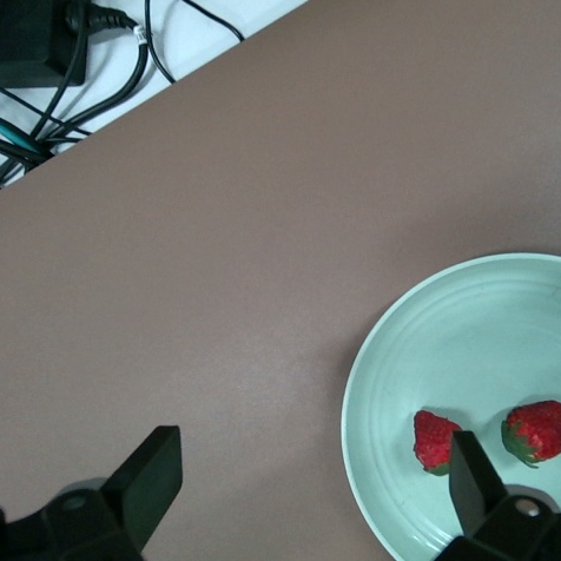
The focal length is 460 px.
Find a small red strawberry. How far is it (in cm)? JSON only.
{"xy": [434, 430], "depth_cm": 25.6}
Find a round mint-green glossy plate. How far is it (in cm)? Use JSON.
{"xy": [502, 331], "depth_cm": 27.2}
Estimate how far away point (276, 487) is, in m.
0.292
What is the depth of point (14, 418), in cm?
32.2
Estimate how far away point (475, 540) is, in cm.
8.7
